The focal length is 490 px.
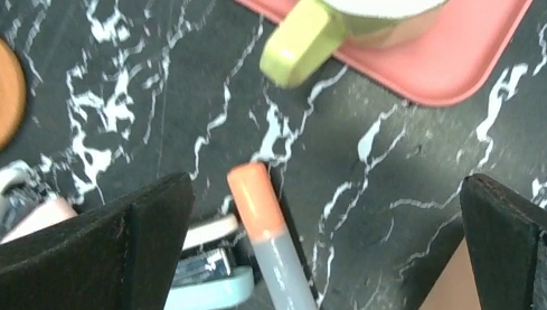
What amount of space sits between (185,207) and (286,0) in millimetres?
183

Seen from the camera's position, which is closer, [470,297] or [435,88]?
[470,297]

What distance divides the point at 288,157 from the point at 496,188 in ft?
0.62

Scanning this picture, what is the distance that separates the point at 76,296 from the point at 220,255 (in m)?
0.20

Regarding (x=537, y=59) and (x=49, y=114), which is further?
(x=49, y=114)

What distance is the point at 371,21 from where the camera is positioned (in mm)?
188

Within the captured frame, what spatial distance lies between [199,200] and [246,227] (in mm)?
39

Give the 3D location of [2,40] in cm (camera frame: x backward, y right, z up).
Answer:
(-33.5, -17.1, 7.4)

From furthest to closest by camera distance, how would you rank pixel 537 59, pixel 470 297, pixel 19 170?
pixel 19 170 > pixel 537 59 > pixel 470 297

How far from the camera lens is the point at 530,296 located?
3.57 inches

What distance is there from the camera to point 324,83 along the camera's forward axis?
297 mm

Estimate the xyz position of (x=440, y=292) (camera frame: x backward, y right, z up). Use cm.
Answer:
(-27.1, 9.6, -7.9)

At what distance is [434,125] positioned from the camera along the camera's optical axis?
28.5 centimetres

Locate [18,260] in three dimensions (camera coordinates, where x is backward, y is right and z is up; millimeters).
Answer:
(-87, -41, -17)

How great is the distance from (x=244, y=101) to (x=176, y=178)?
0.545 feet

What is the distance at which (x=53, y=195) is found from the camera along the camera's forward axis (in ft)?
1.10

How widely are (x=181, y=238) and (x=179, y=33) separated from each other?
0.19m

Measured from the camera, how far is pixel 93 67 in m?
0.33

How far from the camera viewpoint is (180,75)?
12.40 inches

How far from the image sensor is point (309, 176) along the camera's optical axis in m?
0.30

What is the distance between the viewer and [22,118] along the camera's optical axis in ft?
1.10

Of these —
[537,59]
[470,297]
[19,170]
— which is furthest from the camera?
[19,170]

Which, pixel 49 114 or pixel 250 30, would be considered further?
pixel 49 114
